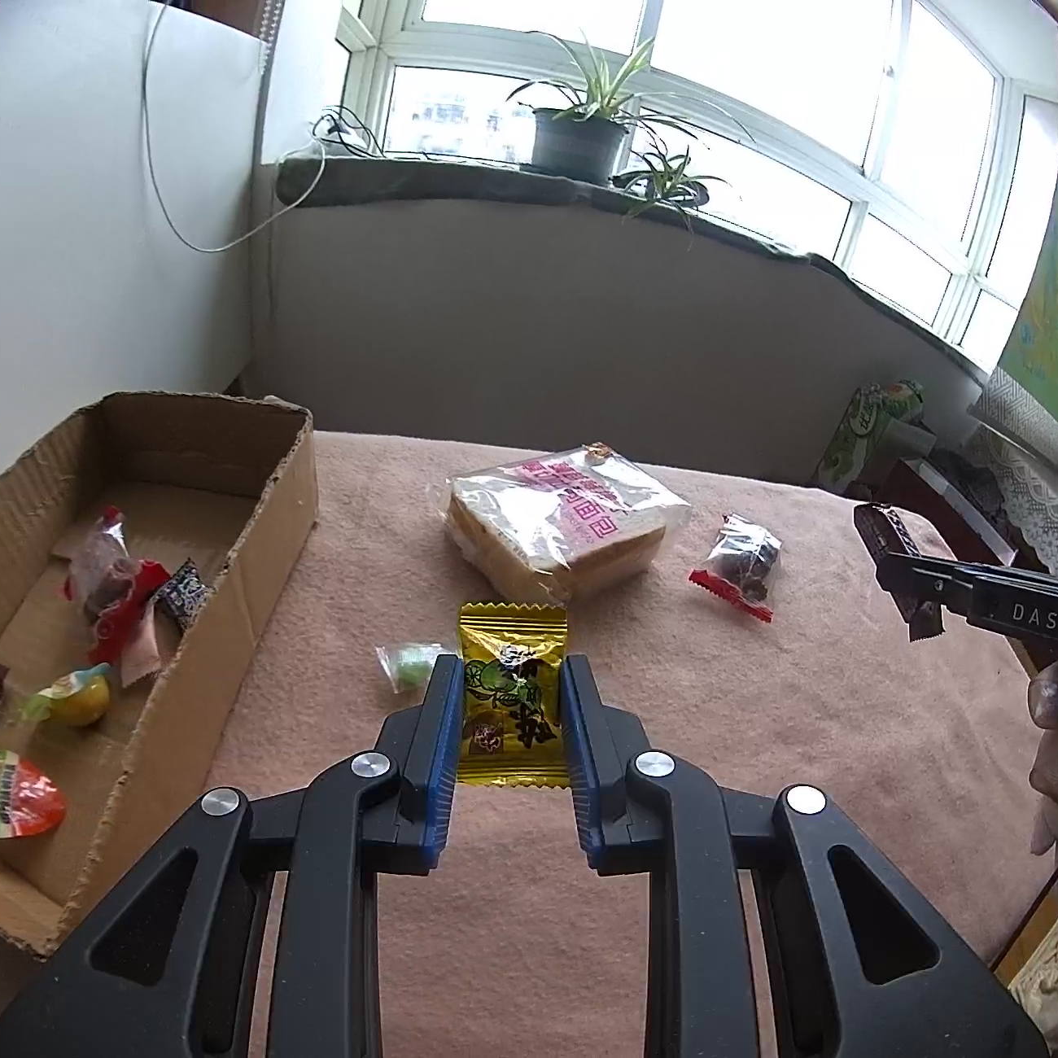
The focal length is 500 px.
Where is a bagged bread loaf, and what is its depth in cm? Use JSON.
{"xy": [560, 526], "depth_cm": 23.9}
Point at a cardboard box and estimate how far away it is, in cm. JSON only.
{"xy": [212, 479], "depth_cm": 25.8}
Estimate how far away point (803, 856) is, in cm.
5.3
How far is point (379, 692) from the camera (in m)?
0.20
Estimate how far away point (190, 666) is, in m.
0.13
